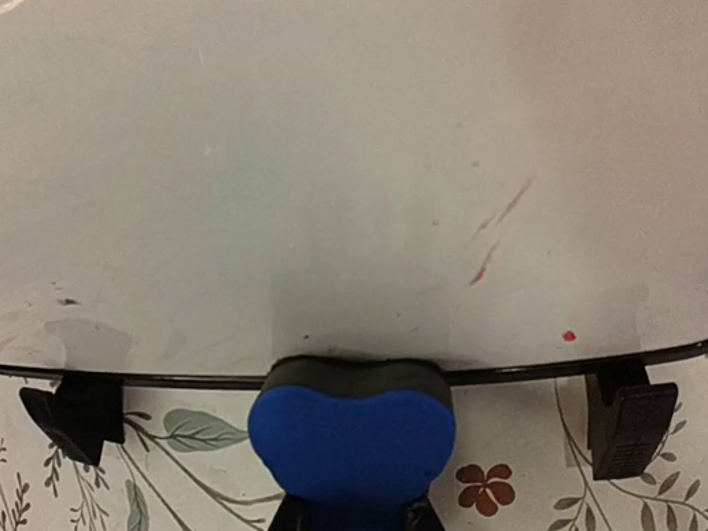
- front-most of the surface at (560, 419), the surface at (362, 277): The surface at (362, 277).
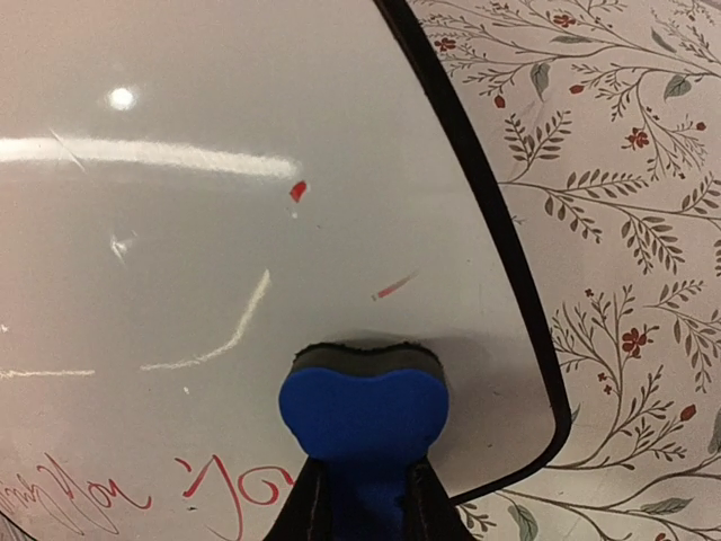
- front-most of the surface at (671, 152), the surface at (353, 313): The surface at (353, 313).
